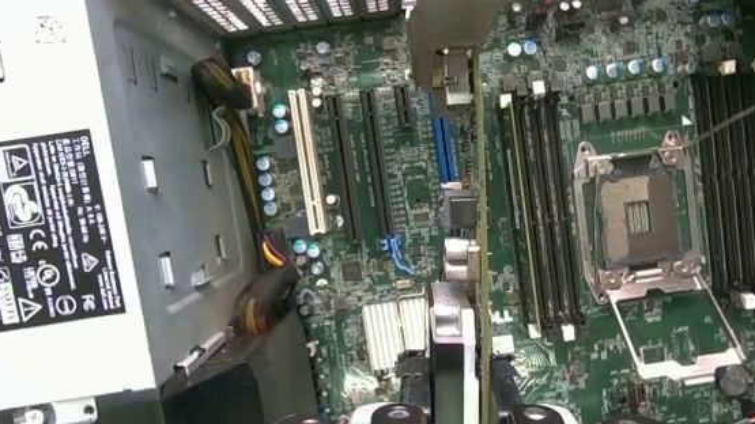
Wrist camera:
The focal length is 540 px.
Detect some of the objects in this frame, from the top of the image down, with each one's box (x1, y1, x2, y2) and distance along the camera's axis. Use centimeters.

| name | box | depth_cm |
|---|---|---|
| black cable bundle | [190, 57, 252, 110] | 25.4 |
| black RAM slot | [393, 86, 414, 132] | 32.1 |
| black PCIe slot | [359, 91, 393, 239] | 32.0 |
| black PCIe slot | [326, 95, 362, 242] | 32.7 |
| black PCIe slot | [531, 98, 574, 325] | 32.9 |
| black PCIe slot | [543, 99, 586, 329] | 32.7 |
| black RAM slot | [510, 102, 550, 323] | 32.9 |
| black PCIe slot | [520, 105, 563, 329] | 33.2 |
| black PCIe slot | [497, 107, 536, 322] | 33.1 |
| black cable bundle | [234, 262, 301, 336] | 26.4 |

